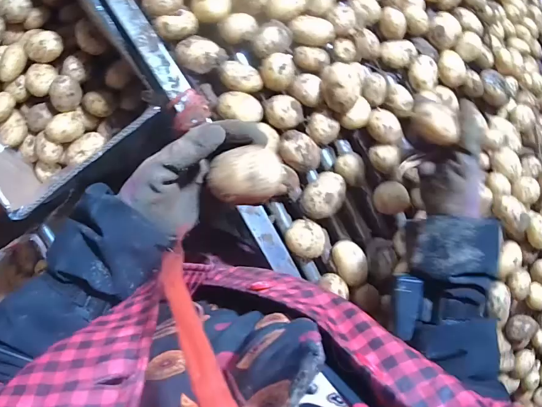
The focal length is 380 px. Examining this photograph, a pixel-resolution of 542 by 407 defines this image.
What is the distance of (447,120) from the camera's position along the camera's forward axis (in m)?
0.337

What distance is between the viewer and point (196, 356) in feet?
0.408

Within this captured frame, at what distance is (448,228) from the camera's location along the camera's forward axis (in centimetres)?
35.5

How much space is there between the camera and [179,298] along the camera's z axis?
0.156 metres

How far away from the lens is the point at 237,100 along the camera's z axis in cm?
44.1

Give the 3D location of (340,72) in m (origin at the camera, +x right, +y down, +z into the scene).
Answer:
(0.085, -0.156, 0.426)

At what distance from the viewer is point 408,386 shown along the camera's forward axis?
17.9 cm

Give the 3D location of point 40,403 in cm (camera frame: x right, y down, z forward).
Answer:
(-10.9, 9.3, 13.7)

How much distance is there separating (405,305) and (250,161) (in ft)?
0.722

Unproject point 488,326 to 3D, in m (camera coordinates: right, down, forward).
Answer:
(0.239, 0.121, 0.342)

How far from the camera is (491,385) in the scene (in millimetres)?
334

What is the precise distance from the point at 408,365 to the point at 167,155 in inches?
9.14

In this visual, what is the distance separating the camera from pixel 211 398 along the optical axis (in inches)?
4.22

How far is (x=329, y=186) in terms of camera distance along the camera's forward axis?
46.7 centimetres
